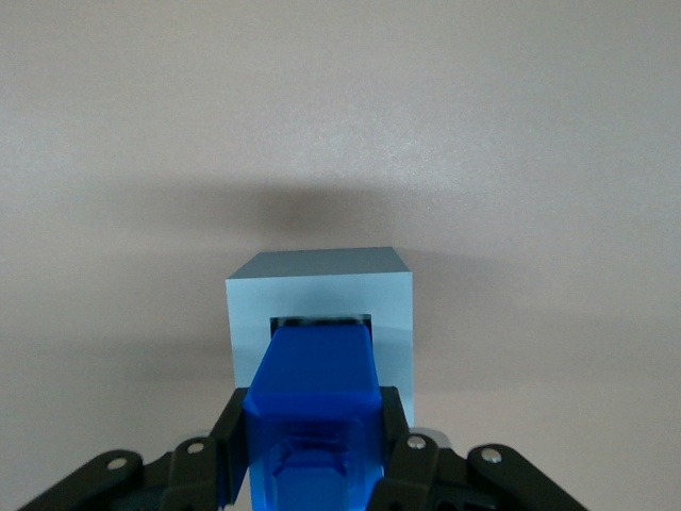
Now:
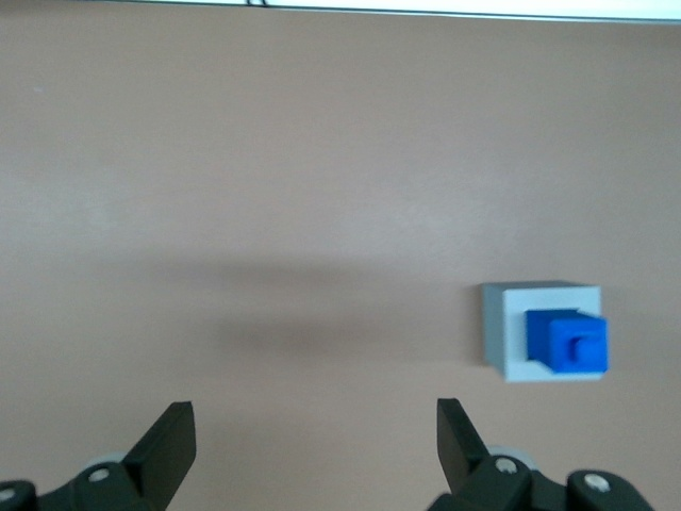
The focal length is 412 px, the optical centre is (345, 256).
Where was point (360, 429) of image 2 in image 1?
hidden
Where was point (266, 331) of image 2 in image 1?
out of view
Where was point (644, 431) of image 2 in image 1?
hidden
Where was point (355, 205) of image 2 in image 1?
[21, 102]
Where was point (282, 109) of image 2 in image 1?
out of view
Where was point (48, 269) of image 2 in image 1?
out of view
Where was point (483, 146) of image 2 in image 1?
out of view
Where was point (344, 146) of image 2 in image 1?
out of view
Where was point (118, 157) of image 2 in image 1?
out of view
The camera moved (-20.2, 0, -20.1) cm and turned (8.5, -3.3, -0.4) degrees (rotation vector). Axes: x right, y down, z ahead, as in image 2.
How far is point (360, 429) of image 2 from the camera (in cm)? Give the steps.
In image 1: hidden, so can't triangulate
Estimated depth ≈ 48.5 cm
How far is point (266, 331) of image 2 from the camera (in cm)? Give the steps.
In image 1: out of view, so can't triangulate
Estimated depth ≈ 49.0 cm
